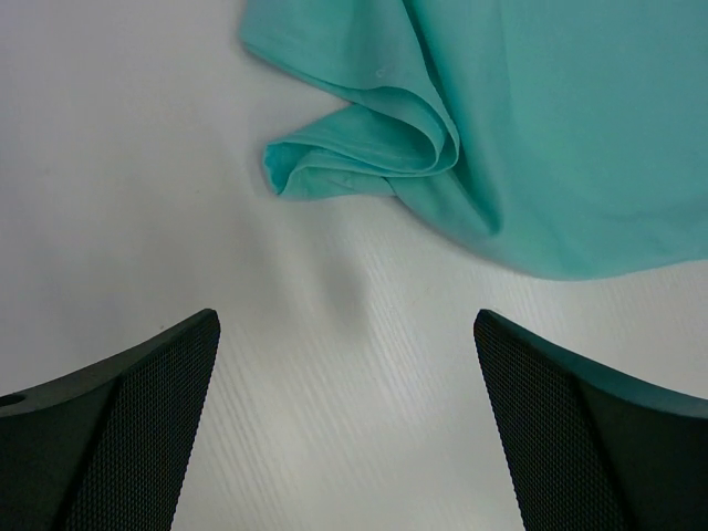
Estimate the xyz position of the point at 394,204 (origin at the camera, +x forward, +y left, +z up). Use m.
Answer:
(0.273, -0.025, 0.040)

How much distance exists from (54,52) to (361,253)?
8.26 inches

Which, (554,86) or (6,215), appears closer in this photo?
(6,215)

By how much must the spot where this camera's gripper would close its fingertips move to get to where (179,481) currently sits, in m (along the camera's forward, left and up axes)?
(-0.032, 0.045, -0.040)

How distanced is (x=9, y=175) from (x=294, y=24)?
7.15 inches

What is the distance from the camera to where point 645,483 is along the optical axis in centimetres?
6.6

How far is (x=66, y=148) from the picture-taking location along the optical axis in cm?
24.6

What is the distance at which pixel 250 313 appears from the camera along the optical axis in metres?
0.263

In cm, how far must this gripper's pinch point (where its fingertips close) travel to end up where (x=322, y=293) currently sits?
12.1

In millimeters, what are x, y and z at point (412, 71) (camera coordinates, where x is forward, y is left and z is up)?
(222, -29, 101)

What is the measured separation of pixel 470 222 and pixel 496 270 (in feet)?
0.172

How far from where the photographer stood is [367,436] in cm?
27.5

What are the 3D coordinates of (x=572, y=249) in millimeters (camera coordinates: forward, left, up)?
(277, -139, 12)

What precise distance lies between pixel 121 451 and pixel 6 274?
219 mm

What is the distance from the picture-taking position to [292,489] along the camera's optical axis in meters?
0.269

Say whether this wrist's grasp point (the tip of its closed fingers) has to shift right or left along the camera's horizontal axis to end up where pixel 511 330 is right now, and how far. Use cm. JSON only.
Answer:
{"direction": "right", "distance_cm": 4.8}

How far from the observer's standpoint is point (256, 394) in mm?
265

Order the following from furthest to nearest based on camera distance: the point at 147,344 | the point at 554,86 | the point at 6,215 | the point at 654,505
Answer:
the point at 554,86 > the point at 6,215 > the point at 147,344 > the point at 654,505

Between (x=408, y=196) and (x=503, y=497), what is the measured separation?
0.211 meters

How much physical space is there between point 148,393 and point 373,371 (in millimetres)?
188

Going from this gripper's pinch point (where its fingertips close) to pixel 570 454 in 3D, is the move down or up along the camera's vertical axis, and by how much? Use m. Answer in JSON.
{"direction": "down", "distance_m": 0.020}

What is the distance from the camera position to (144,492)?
98 mm

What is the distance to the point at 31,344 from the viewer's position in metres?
0.246

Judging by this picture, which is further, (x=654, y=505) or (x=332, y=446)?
(x=332, y=446)

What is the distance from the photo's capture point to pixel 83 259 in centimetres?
24.9

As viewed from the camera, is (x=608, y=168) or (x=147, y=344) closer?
(x=147, y=344)

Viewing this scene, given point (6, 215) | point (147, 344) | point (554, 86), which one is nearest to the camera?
point (147, 344)
